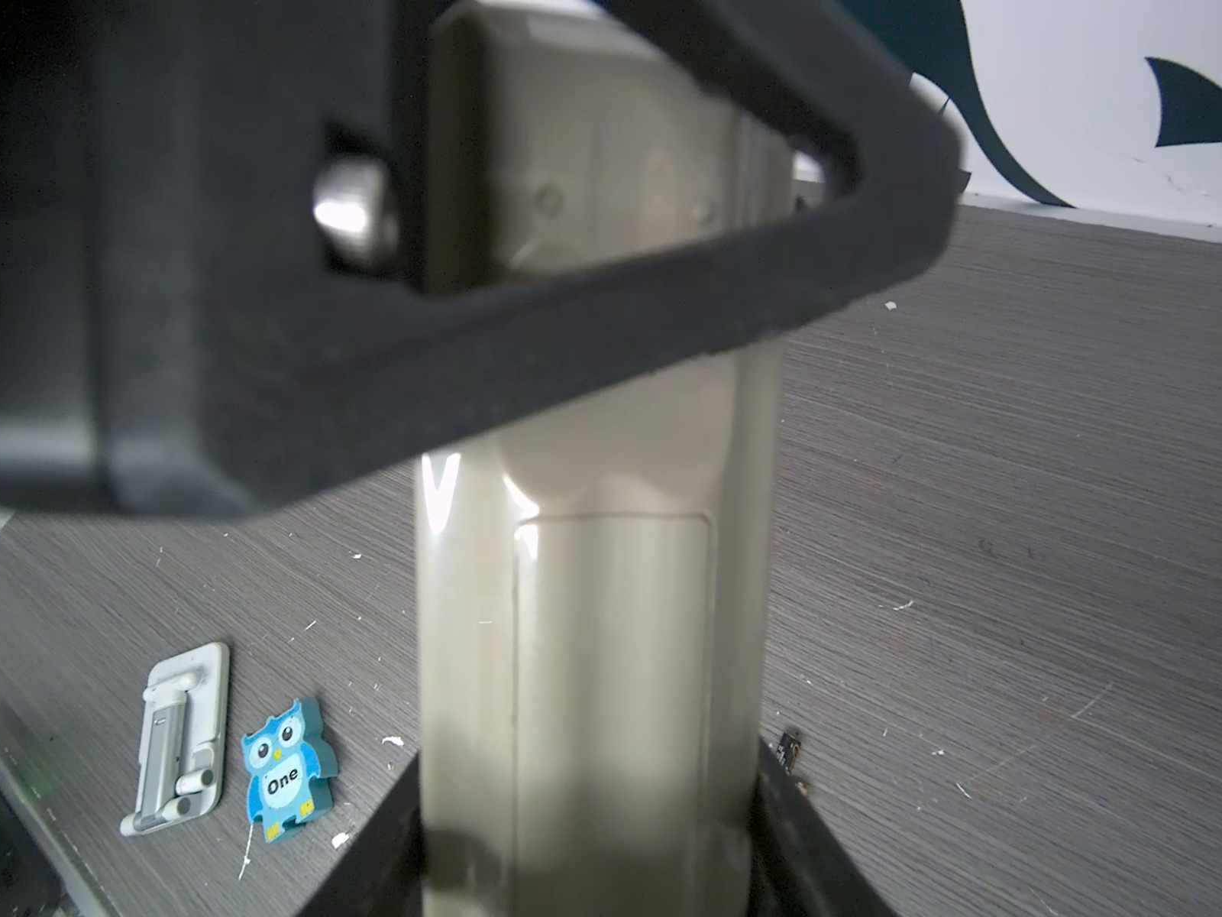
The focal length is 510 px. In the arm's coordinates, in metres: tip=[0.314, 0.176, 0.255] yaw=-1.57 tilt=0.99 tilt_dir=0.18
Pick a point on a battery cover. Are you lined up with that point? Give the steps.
Battery cover: pixel (609, 675)
Where the gripper would land, going straight down: (585, 757)
Error right in the image ≈ 0.013 m
Error up in the image ≈ 0.008 m
Image right, in the arm's axes = (cos(yaw), sin(yaw)) = (cos(-1.57), sin(-1.57)) = (0.001, -1.000)
Image up, in the arm's axes = (-sin(yaw), cos(yaw)) = (1.000, 0.001)
Move = error right × image right + error up × image up = 0.013 × (0.001, -1.000) + 0.008 × (1.000, 0.001) = (0.008, -0.013) m
New position = tip + move = (0.314, 0.176) + (0.008, -0.013) = (0.322, 0.163) m
Distance to move = √(0.008² + (-0.013)²) = 0.015 m
Lined up (within 0.02 m)? 0.015 < 0.02, so yes
